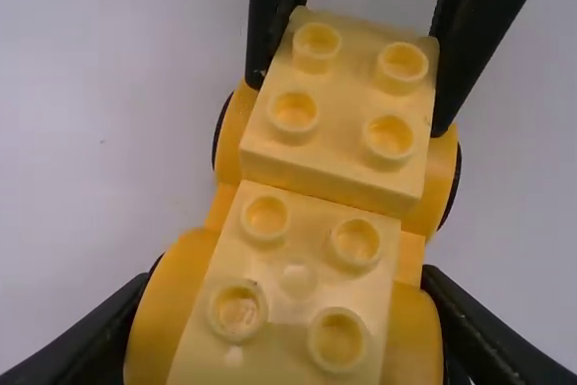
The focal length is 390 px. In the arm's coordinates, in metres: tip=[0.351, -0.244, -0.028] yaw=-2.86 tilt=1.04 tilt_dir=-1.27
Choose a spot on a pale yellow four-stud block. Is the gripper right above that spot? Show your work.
Pale yellow four-stud block: pixel (302, 291)
Where the gripper would land: (283, 291)
Error right in the image ≈ 0.005 m
Error up in the image ≈ -0.009 m
Image right, in the arm's axes = (cos(yaw), sin(yaw)) = (cos(-2.86), sin(-2.86)) = (-0.961, -0.278)
Image up, in the arm's axes = (-sin(yaw), cos(yaw)) = (0.278, -0.961)
Move = error right × image right + error up × image up = 0.005 × (-0.961, -0.278) + (-0.009) × (0.278, -0.961) = (-0.007, 0.007) m
Target = tip + move = (0.351, -0.244) + (-0.007, 0.007) = (0.344, -0.237) m
Length of the move = √((-0.007)² + 0.007²) = 0.010 m
Lined up (within 0.02 m)? 0.010 < 0.02, so yes
